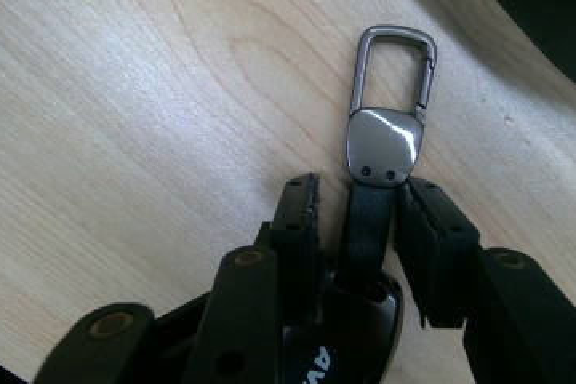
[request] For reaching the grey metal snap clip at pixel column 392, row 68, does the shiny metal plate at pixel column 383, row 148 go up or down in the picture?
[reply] up
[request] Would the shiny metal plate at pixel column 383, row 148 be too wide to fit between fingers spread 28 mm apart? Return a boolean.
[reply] False
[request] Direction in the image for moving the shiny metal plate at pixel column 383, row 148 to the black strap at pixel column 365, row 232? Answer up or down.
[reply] down
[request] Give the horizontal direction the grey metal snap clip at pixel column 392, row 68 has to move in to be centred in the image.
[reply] left
